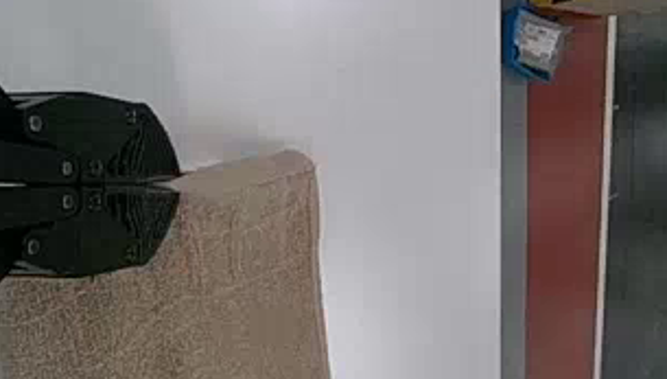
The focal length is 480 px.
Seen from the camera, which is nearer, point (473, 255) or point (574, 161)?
point (473, 255)

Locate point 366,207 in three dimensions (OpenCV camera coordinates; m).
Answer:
(0.023, 0.012, 0.328)

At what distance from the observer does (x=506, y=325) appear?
212.1 centimetres

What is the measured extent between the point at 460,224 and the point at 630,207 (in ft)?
10.513

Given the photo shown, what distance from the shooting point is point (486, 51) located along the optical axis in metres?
0.389

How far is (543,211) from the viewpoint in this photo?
224.7 centimetres

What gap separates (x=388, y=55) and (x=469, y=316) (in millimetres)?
240

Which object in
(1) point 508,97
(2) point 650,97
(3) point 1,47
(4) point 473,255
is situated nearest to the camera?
(3) point 1,47

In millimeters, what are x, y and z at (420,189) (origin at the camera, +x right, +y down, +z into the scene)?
(67, 0, 361)

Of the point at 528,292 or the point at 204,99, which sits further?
the point at 528,292

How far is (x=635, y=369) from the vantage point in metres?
3.433

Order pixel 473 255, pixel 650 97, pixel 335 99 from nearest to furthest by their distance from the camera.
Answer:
pixel 335 99
pixel 473 255
pixel 650 97

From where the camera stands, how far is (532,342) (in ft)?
7.564

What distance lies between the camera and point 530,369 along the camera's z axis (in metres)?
2.322

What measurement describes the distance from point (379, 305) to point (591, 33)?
2571 mm

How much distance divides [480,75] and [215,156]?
0.784 ft

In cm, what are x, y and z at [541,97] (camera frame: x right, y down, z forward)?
(93.4, -41.4, 211.4)

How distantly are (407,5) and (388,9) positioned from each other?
0.065 feet

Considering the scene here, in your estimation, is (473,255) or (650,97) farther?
(650,97)

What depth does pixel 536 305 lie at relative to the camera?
229.9 centimetres

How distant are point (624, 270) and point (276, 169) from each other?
3.451 meters

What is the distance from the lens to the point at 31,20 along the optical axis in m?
0.197

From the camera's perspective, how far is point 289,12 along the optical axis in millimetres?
272
